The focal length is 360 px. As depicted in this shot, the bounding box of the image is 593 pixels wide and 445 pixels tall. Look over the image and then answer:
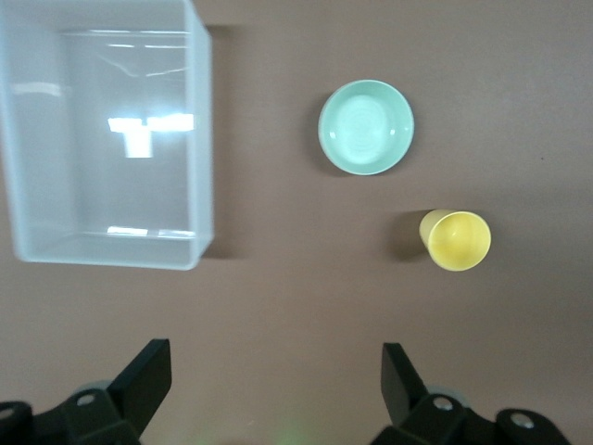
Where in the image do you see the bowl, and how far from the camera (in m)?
(366, 127), 0.501 m

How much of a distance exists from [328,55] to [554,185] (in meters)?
0.37

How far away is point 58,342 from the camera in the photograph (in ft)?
1.96

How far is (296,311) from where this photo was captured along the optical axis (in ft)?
1.84

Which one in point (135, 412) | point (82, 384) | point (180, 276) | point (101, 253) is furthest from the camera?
point (82, 384)

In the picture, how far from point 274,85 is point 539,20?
35.7 centimetres

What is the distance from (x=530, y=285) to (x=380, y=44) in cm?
41.1

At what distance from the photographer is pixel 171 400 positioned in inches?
23.81

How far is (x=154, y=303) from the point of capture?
57.2cm

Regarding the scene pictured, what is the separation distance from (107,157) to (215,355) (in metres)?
0.35

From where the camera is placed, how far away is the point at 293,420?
23.57 inches

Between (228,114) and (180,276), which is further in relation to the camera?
(180,276)

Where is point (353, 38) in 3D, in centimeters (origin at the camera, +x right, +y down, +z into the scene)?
(7.3, -25.4, 48.2)

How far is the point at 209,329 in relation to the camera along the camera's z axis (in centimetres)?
57.5

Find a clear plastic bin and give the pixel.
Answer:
(199, 167)

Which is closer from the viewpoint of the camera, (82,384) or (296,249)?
(296,249)

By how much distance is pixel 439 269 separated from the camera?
0.54 m

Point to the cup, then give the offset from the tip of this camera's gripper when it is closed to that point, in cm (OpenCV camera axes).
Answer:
(456, 240), offset (22.6, -4.3, 32.7)

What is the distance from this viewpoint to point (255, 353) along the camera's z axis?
0.58m

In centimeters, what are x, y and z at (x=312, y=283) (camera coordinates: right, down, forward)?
(2.0, 8.7, 55.0)
